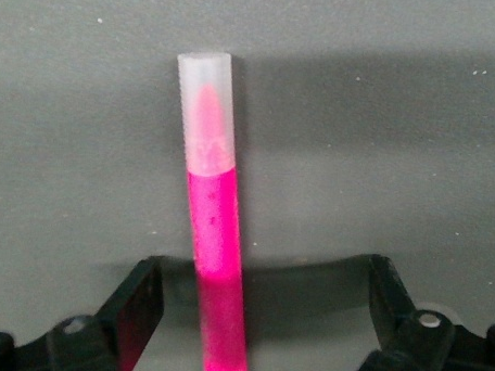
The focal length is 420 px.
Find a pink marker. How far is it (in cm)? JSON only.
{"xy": [204, 73], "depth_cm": 12.5}
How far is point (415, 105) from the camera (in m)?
0.134
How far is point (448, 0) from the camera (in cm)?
12.4
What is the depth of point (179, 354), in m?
0.167
